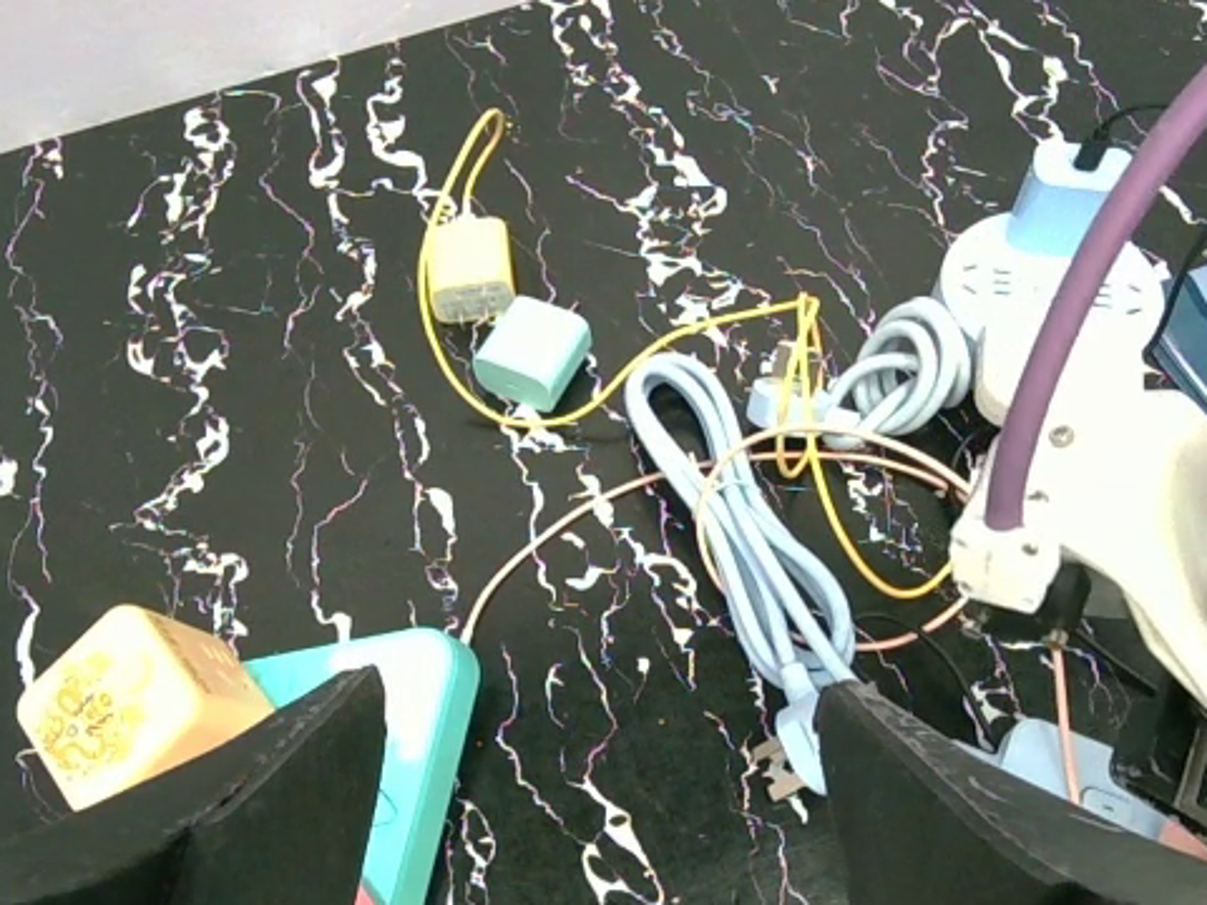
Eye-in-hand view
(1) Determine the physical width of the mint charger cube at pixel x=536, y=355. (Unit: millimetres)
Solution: 45 mm
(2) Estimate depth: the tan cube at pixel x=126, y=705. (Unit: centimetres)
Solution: 32.5 cm
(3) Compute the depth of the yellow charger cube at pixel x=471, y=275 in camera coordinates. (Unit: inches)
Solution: 18.9 in
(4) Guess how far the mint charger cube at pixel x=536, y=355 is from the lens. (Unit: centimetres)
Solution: 45.7 cm
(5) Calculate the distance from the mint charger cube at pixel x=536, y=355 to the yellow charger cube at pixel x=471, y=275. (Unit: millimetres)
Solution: 61 mm
